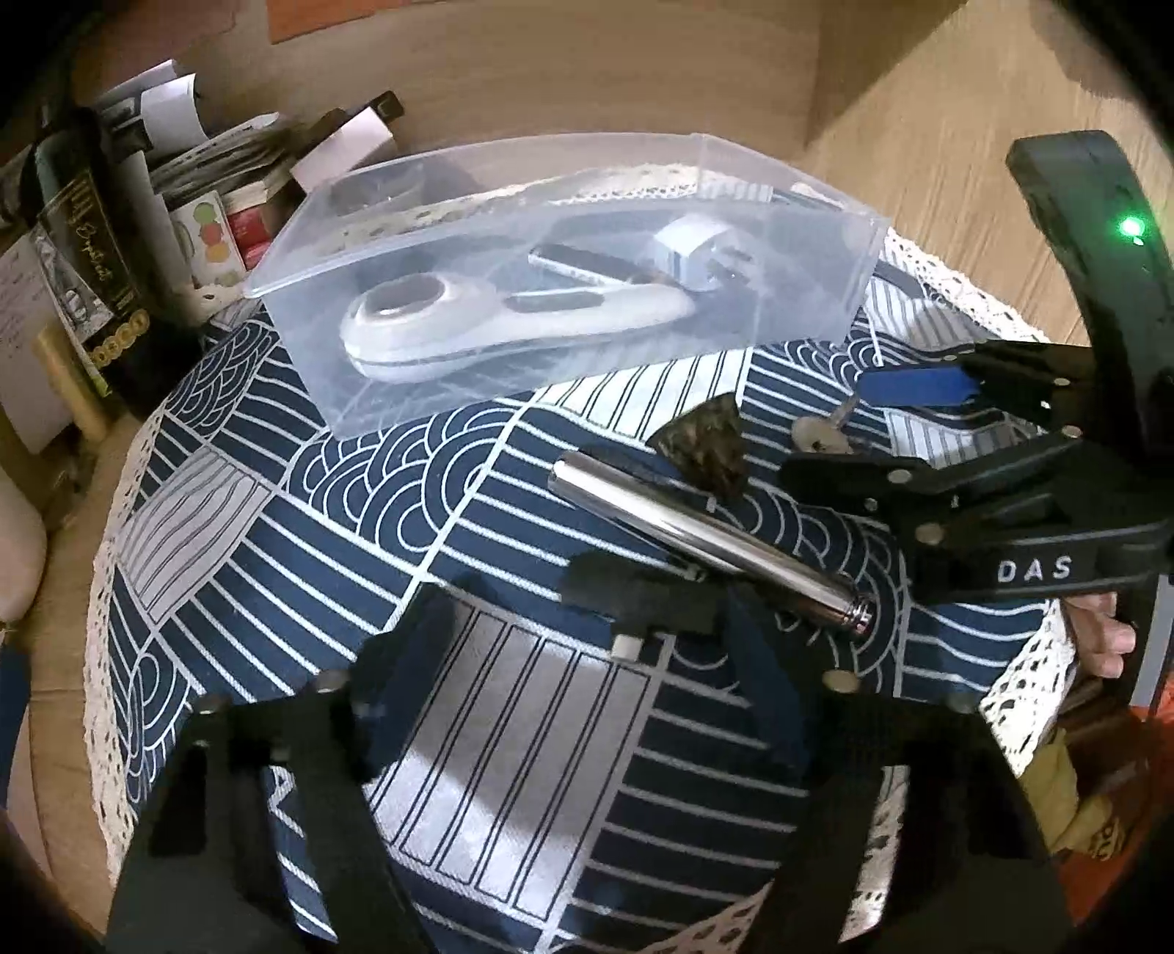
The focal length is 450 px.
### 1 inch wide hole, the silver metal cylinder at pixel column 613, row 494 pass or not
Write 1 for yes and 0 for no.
1

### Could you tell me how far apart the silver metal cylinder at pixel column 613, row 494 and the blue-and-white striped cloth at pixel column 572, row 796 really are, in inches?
Just about 3.3 inches.

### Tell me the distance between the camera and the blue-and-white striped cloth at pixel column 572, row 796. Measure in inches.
The blue-and-white striped cloth at pixel column 572, row 796 sits about 3.5 inches away.

